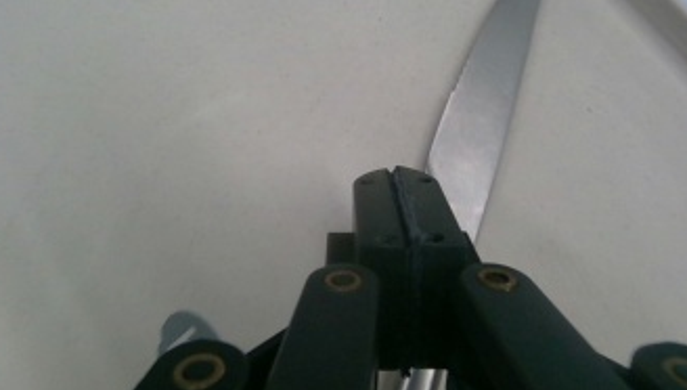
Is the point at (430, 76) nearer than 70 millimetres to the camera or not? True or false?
false
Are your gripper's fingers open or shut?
Shut, with the tips together
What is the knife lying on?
A pale, off-white surface
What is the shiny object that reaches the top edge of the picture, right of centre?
It is the metal blade of a knife.
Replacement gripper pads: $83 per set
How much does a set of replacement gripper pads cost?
$83 per set
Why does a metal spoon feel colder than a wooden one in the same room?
Metal conducts heat away from your hand faster than wood does.
